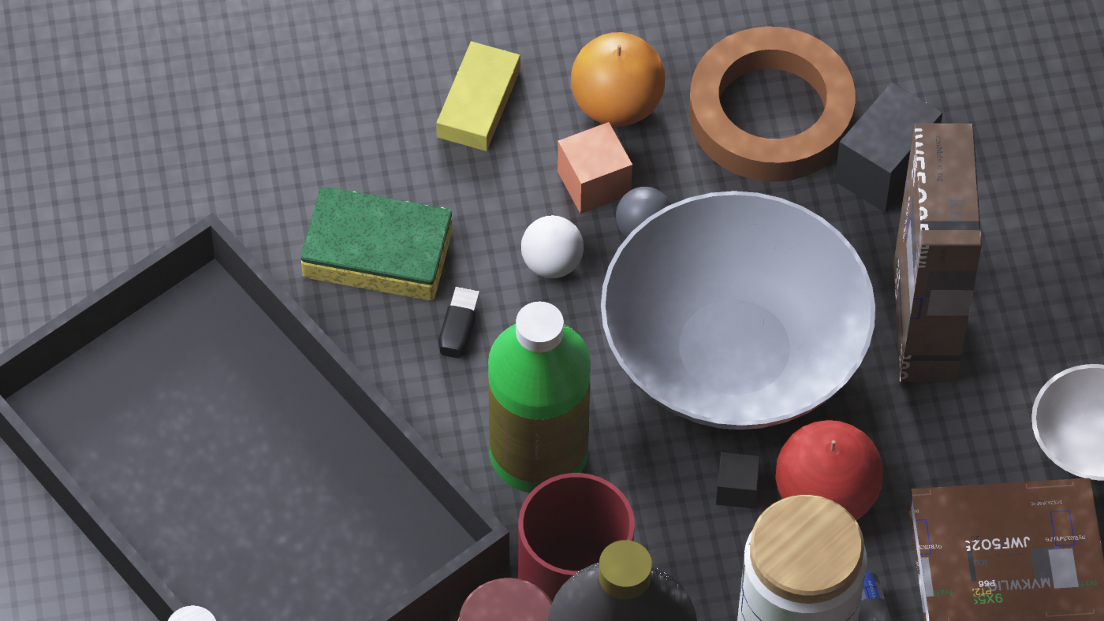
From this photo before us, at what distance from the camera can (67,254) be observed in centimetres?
272.2

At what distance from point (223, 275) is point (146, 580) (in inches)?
10.34

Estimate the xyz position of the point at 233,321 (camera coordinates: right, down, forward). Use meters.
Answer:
(-0.217, 0.007, 2.692)

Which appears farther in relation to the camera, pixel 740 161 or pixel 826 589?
pixel 740 161

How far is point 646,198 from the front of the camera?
2.70 m

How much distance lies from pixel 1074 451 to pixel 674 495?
0.884ft

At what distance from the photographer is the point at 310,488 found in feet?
8.61

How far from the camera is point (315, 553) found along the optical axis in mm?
2599

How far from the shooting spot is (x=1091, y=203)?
2.75 metres

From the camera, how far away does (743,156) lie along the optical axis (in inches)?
107.85

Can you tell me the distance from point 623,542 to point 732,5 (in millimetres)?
683

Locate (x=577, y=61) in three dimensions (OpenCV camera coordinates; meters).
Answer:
(0.018, -0.173, 2.753)

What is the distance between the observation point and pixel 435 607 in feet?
8.42

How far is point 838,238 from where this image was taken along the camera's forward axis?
8.749 feet

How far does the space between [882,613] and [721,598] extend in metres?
0.11

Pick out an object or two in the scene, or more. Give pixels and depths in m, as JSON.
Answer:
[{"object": "sponge", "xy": [376, 243], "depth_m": 2.697}, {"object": "jar", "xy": [803, 563], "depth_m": 2.431}]

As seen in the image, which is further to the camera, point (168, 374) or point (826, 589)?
point (168, 374)

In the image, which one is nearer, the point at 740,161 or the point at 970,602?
the point at 970,602
